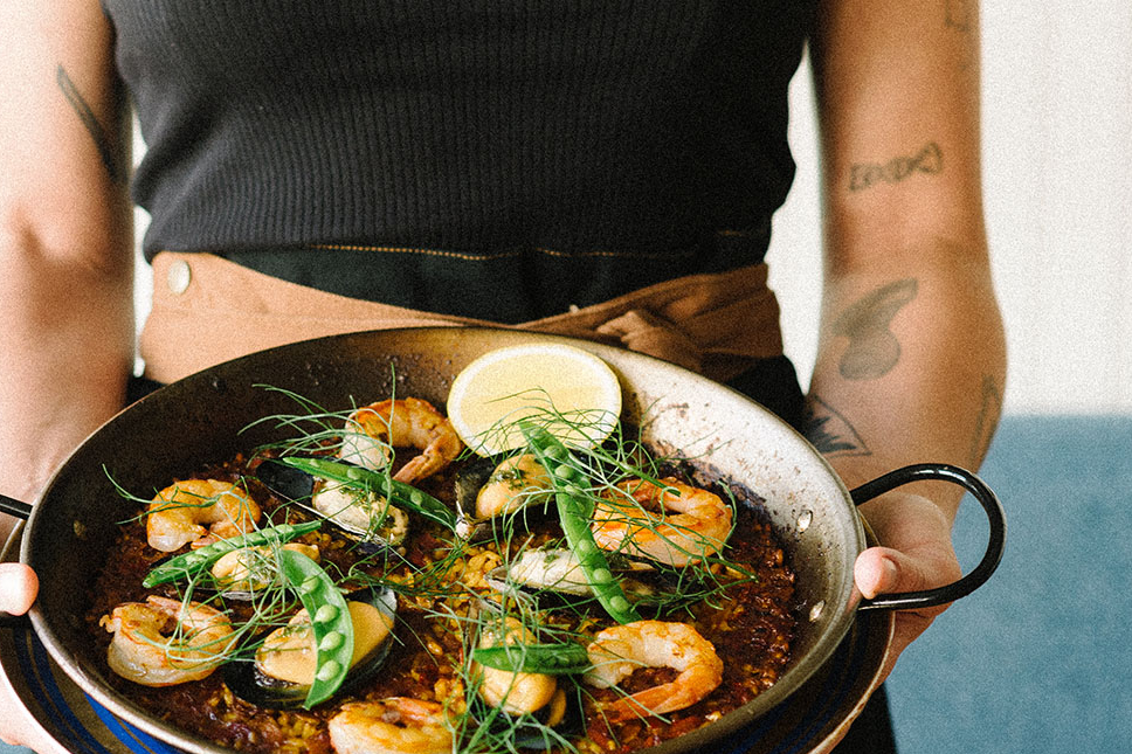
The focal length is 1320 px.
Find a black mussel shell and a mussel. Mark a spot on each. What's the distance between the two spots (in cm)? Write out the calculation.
Black mussel shell: at (297, 691), depth ≈ 40.8 cm
Mussel: at (297, 652), depth ≈ 41.4 cm
Gap in the image plane ≈ 1.1 cm
Depth gap = 41.4 − 40.8 = 0.6 cm
Straight-line distance = √(gap in the image plane² + depth gap²) = √(1.1² + 0.6²) = 1.3 cm
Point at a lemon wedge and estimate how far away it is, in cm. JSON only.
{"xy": [535, 398], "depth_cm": 51.6}
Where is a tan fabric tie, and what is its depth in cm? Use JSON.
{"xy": [290, 315], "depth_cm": 55.9}
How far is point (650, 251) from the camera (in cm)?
58.1
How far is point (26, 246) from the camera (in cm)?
59.1
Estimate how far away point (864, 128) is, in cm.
61.0
